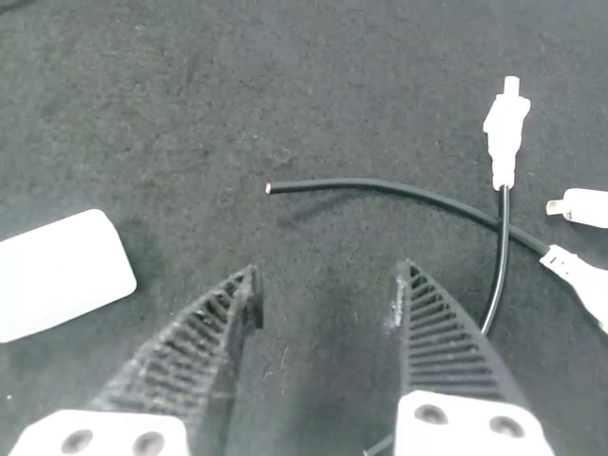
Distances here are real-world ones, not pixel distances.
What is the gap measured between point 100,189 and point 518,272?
0.593 feet

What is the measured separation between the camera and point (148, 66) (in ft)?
0.66

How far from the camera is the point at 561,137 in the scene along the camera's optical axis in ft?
0.71

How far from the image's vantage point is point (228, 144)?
19.3 centimetres

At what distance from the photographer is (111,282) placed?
0.509 ft

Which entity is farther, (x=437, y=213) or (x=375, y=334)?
(x=437, y=213)

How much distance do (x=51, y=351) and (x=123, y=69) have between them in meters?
0.12

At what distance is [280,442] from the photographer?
153 millimetres

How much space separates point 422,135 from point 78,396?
7.08 inches

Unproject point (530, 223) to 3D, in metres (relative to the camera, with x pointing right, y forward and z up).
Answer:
(0.106, 0.198, -0.001)

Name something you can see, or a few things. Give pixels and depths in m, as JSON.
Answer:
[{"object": "outlet socket", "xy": [57, 271], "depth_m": 0.149}]

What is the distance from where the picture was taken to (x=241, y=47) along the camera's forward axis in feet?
0.70

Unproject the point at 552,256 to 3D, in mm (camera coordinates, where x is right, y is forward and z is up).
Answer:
(110, 187, -15)

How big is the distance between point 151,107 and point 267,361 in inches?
4.79

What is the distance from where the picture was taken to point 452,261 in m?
0.19

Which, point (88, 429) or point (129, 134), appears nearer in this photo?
point (88, 429)

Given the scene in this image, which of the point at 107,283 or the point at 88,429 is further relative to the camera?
the point at 107,283

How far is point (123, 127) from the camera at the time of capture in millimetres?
189
